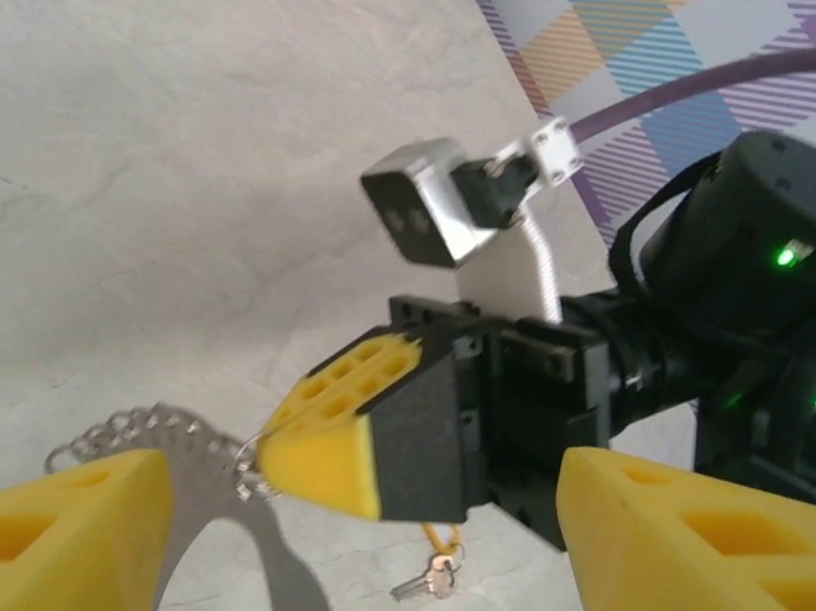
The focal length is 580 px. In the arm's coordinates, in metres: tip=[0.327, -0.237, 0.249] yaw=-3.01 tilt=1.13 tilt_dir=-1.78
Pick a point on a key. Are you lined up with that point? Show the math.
Key: pixel (437, 582)
Going straight down, the gripper lands at: (60, 569)
Gap right in the picture ≈ 0.220 m
Gap up in the picture ≈ 0.001 m
Picture right, in the arm's axes = (cos(yaw), sin(yaw)) = (cos(-3.01), sin(-3.01)) = (-0.991, -0.131)
Picture up, in the arm's axes = (-sin(yaw), cos(yaw)) = (0.131, -0.991)
Move = gap right × picture right + gap up × picture up = 0.220 × (-0.991, -0.131) + 0.001 × (0.131, -0.991) = (-0.218, -0.030) m
Target = tip + move = (0.327, -0.237) + (-0.218, -0.030) = (0.109, -0.267) m
Length of the move = √((-0.218)² + (-0.030)²) = 0.220 m
Lined up (within 0.02 m)? 0.220 ≥ 0.02, so no
